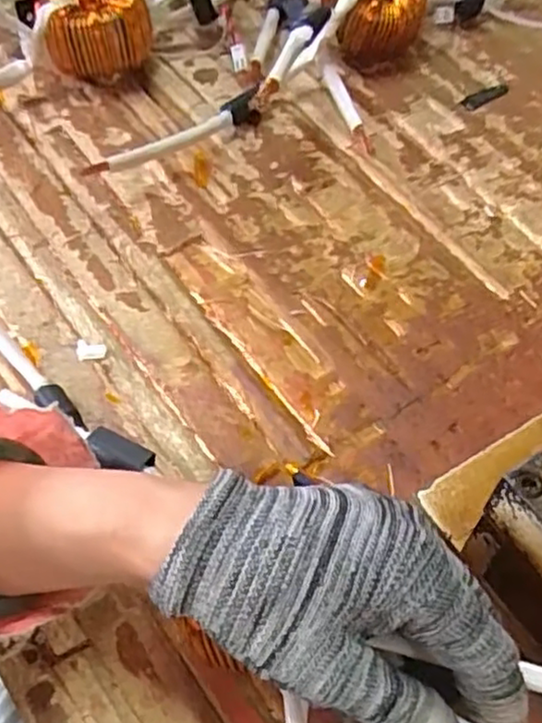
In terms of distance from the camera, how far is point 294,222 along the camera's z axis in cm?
43.1

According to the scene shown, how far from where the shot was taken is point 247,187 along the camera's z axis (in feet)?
1.47

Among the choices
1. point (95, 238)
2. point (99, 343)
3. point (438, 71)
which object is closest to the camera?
point (99, 343)

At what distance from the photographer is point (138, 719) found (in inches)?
10.24

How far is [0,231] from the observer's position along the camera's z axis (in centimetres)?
43.0

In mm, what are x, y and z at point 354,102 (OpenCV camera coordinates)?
(57, -162, 489)

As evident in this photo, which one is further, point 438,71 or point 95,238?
point 438,71

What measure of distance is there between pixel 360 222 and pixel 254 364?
4.64 inches

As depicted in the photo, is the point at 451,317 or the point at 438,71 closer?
the point at 451,317

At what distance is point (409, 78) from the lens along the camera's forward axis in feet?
1.66

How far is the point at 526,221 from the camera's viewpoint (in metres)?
0.43

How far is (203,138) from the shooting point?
465 mm

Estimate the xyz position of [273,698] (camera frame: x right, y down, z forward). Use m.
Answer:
(0.001, 0.144, 0.266)

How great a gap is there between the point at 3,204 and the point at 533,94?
0.35 metres

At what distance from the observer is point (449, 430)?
1.125 ft

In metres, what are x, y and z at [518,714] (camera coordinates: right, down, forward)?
(0.080, 0.114, 0.198)

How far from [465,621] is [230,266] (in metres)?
0.27

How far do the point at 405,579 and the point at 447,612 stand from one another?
0.68 inches

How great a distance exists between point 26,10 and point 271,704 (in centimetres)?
46.8

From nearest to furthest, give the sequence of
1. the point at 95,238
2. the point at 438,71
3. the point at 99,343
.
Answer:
the point at 99,343, the point at 95,238, the point at 438,71

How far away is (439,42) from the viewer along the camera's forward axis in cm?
52.9

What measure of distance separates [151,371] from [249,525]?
176 mm
